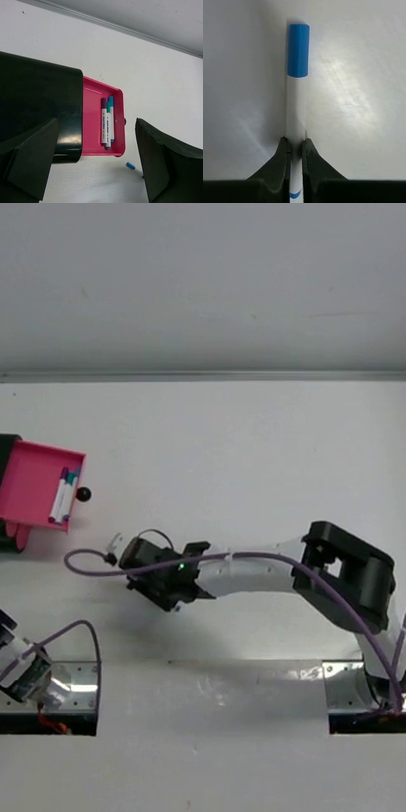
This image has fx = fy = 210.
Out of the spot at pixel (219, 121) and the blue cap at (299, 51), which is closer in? The blue cap at (299, 51)
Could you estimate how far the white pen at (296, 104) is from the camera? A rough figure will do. 13 cm
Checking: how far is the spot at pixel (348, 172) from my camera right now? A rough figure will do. 16 cm
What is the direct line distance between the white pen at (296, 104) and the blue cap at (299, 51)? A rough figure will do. 3 cm
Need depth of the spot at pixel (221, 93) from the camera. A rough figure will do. 13 cm
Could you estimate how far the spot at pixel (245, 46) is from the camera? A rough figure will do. 13 cm
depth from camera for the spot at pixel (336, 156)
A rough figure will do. 16 cm
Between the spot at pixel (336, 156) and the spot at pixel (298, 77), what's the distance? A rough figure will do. 7 cm
